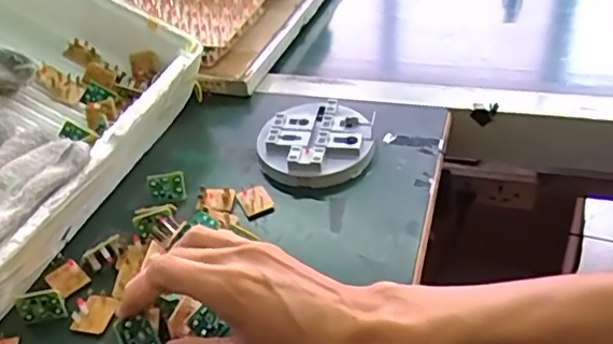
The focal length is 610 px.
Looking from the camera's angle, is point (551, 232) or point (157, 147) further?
point (551, 232)

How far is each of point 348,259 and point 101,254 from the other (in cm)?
19.5

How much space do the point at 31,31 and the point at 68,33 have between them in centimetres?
3.5

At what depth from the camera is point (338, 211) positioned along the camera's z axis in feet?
1.630

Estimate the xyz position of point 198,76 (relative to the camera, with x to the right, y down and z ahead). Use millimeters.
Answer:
(-110, -97, 621)

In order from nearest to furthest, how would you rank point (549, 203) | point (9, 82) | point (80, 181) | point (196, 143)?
point (80, 181)
point (9, 82)
point (196, 143)
point (549, 203)

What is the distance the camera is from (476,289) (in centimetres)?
37.1

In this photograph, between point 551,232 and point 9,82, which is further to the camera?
point 551,232

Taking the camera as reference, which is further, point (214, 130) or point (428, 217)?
point (214, 130)

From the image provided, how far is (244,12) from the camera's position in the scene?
2.179ft

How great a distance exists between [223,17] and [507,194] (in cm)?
45.8

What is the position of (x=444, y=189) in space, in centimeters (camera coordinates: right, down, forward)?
(19.3, 2.5, 85.2)

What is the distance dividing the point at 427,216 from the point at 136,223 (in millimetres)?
229

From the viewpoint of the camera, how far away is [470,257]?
0.904 m

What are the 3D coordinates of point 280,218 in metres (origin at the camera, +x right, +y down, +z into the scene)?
(-0.022, 0.039, 0.512)

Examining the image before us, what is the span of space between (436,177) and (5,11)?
447 mm

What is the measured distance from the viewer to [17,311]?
0.430 metres

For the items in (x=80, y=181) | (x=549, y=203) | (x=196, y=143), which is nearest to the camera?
(x=80, y=181)

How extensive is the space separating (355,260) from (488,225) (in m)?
0.435

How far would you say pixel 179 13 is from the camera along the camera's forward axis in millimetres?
675

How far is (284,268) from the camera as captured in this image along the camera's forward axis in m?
0.347

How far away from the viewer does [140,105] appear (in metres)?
0.509

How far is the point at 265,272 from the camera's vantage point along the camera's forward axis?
0.340 m
